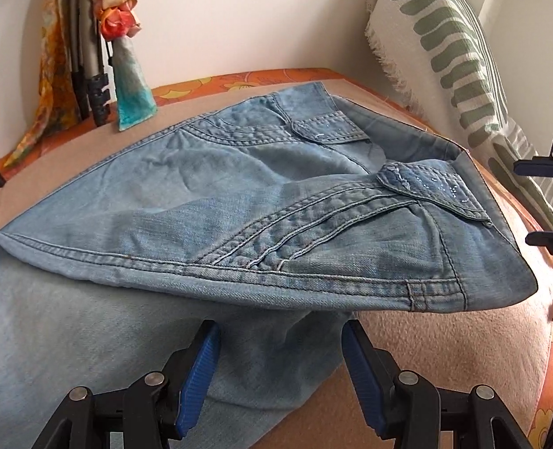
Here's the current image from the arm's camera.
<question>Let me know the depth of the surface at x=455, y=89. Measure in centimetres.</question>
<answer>42.5 cm</answer>
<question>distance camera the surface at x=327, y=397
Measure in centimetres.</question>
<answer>12.5 cm</answer>
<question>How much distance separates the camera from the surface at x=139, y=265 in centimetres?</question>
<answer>12.5 cm</answer>
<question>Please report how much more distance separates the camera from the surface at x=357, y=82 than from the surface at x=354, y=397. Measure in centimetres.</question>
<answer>40.3 cm</answer>
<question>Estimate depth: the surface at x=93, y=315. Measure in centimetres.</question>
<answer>11.5 cm</answer>
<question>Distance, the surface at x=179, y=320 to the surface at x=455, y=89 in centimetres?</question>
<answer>61.4 cm</answer>
